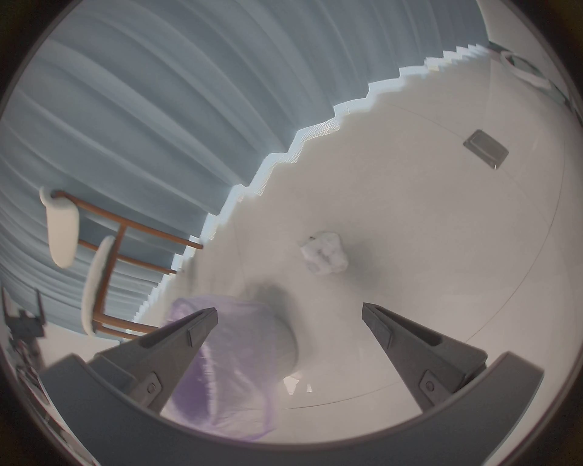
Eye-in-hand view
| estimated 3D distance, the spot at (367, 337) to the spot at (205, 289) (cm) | 63.2 |
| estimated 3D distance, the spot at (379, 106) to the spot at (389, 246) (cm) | 55.0 |
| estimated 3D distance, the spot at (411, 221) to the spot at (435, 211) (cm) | 6.2 |
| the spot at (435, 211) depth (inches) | 10.6 |
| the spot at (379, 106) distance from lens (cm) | 45.3 |
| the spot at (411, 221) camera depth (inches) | 11.6 |
